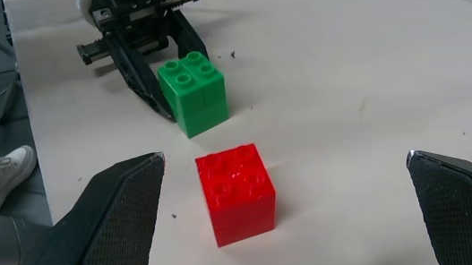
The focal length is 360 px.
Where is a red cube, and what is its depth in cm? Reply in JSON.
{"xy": [236, 183], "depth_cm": 16.4}
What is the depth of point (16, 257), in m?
0.401
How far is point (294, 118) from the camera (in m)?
0.228
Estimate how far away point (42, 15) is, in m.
0.331
